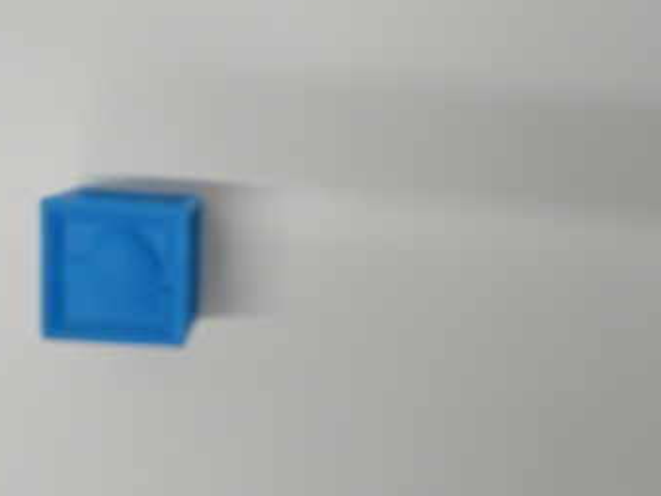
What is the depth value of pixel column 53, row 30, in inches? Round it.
16 inches
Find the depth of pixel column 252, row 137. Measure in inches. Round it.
16 inches
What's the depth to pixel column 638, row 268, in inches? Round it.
17 inches
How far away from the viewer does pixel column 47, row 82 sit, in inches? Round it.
16 inches
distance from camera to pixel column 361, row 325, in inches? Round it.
17 inches
